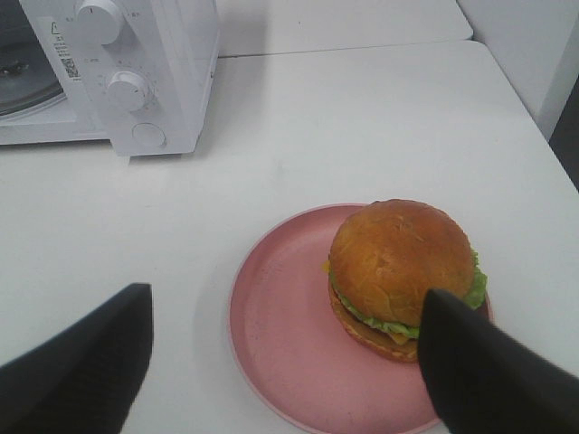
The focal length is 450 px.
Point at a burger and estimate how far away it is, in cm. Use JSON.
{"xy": [402, 275], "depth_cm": 30.5}
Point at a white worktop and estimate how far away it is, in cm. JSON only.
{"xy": [361, 117], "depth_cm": 57.9}
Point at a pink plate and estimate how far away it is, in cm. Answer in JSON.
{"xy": [280, 344], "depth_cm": 36.8}
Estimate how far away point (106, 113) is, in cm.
49.2
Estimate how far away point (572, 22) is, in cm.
47.5
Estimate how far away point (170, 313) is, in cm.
40.2
